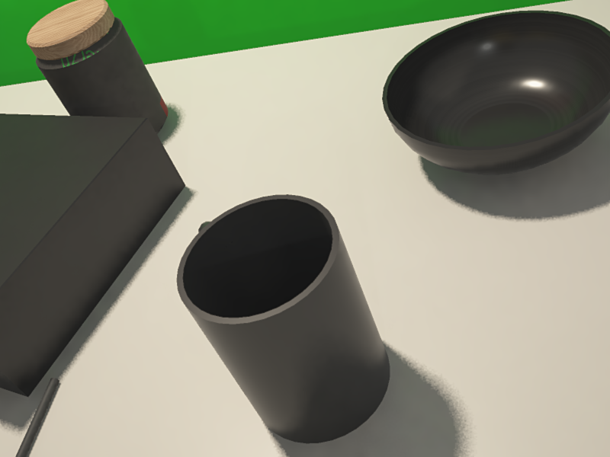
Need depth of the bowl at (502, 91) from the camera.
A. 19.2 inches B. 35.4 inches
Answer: A.
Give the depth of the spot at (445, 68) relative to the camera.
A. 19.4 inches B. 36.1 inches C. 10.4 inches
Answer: A.
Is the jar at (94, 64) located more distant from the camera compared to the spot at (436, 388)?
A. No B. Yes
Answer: B.
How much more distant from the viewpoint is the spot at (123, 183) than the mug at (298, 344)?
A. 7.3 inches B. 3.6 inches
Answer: A.
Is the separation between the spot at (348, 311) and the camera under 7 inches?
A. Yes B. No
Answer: B.
